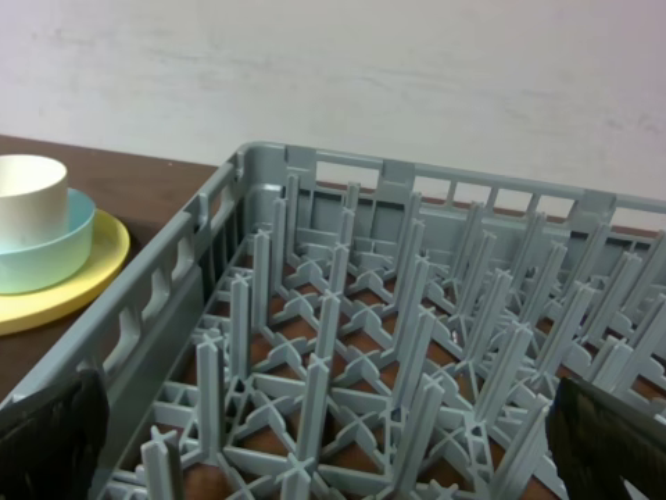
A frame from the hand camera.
- Determine if the end effector, advanced 480 millimeters along its pointing direction, would still be short of the white cup at (2, 214).
- nope
- Which way must you shift to be aligned with the light blue bowl at (17, 271): left or right? Answer in a sentence.
- Pretty sure it's left.
- how far left or right do the fingers have to go to be in line with the white cup at (2, 214)
(Unit: millimeters) Tell me briefly.
- Just about 228 millimeters to the left.
- How far ahead, along the approach direction, is the light blue bowl at (17, 271) from the gripper fingers? (Unit: millimeters) Tell me briefly.
- Close to 223 millimeters.
